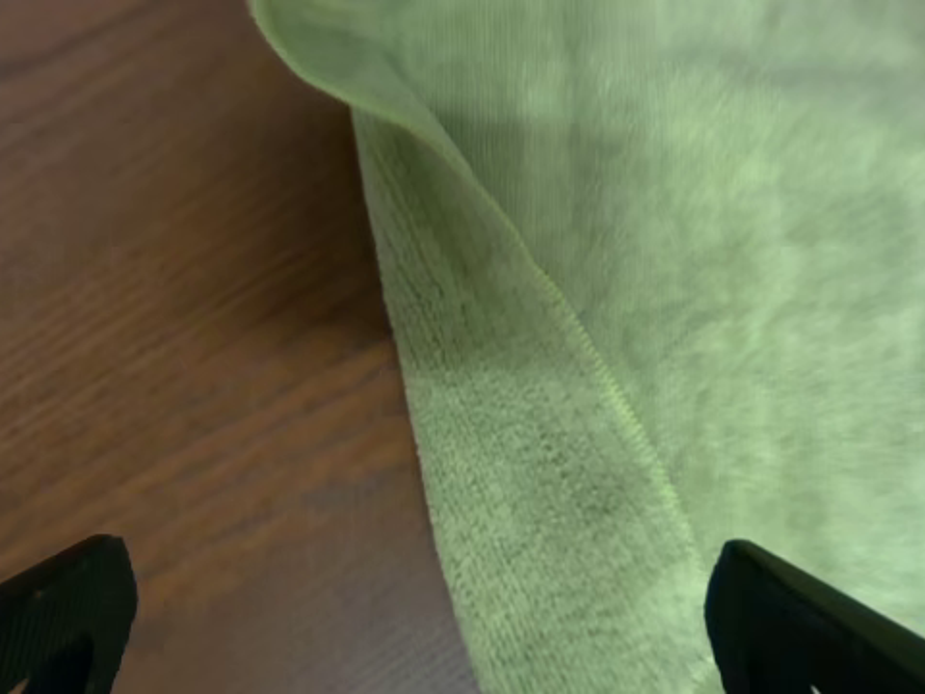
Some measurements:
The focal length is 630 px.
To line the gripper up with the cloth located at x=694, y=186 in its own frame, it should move 10.2cm right and 2.5cm up.
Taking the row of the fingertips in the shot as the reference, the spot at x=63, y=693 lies below it.
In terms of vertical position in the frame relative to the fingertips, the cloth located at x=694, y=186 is further up.
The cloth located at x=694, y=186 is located 19.2cm from the end effector's fingertips.
